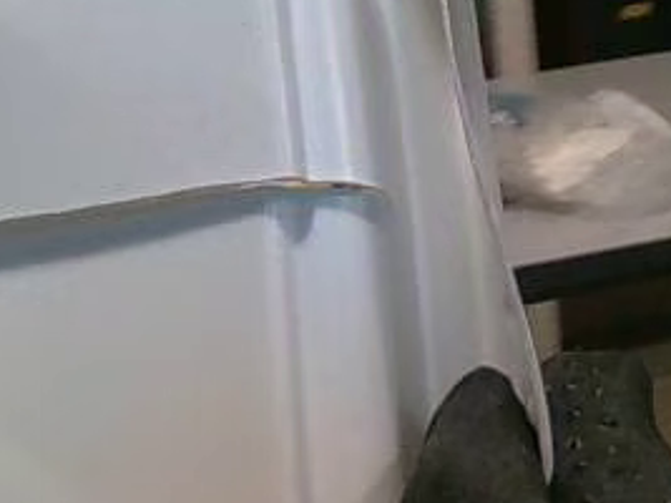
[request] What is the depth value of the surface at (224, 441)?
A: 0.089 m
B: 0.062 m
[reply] A
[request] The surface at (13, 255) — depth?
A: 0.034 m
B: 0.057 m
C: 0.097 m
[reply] C
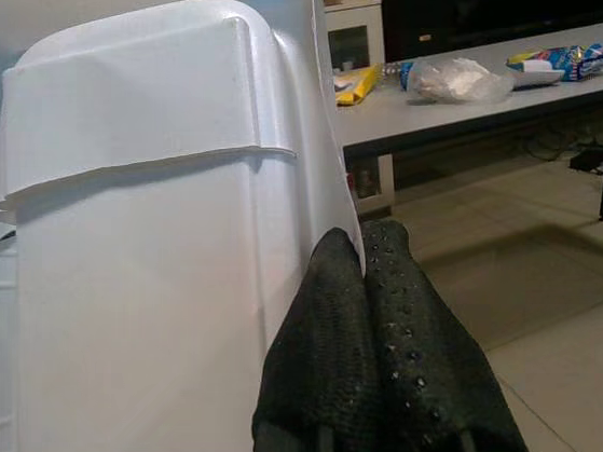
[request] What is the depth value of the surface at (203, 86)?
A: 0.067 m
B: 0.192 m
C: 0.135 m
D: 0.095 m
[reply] D
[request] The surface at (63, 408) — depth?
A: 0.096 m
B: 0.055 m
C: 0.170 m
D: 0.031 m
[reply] A
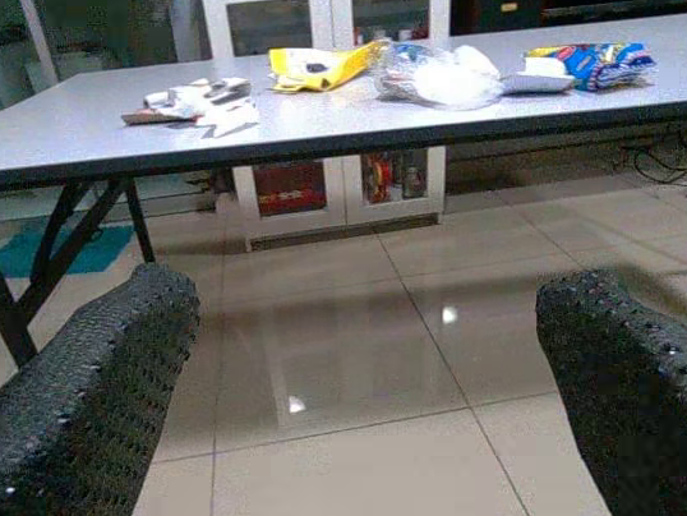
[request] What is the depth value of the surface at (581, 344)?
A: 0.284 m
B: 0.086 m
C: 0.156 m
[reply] B
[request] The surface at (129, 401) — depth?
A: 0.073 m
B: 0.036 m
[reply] A
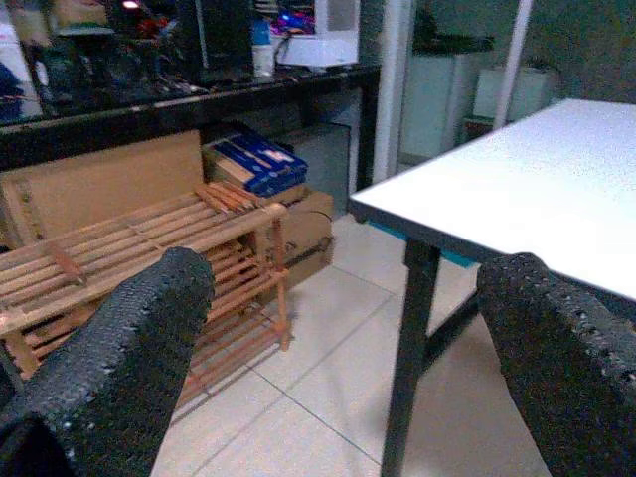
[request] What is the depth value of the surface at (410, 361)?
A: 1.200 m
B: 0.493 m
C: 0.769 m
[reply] B
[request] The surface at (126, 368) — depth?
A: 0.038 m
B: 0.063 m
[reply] B
